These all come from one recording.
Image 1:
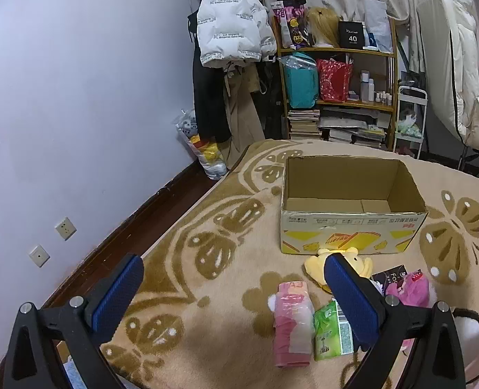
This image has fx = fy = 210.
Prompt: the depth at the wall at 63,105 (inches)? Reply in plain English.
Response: About 25.6 inches from the camera.

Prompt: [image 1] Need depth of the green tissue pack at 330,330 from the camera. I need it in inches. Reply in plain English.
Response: I'd say 8.1 inches.

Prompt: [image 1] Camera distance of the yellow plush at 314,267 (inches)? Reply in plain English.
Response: Estimated at 11.7 inches.

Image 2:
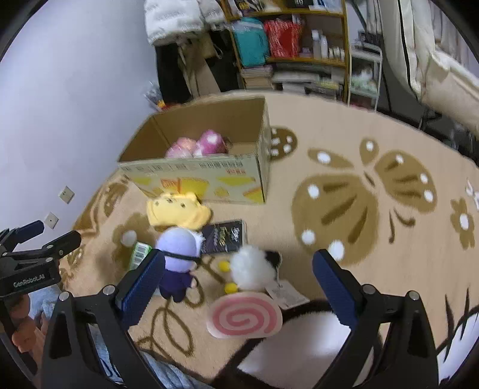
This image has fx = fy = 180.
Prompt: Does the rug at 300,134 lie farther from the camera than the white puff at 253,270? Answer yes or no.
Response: Yes

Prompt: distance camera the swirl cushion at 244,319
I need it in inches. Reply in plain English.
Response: Looks like 6.3 inches.

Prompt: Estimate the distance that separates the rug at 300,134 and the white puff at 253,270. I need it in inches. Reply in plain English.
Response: Looks like 12.0 inches.

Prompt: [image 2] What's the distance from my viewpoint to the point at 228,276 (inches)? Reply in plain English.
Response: Roughly 9.4 inches from the viewpoint.

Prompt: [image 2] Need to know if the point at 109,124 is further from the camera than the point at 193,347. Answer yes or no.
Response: Yes

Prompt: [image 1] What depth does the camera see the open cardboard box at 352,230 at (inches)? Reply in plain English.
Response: 11.4 inches, roughly.

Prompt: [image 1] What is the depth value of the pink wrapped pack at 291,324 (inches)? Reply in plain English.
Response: The depth is 9.5 inches.

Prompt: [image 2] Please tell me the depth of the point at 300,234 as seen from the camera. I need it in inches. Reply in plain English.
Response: It's about 9.9 inches away.

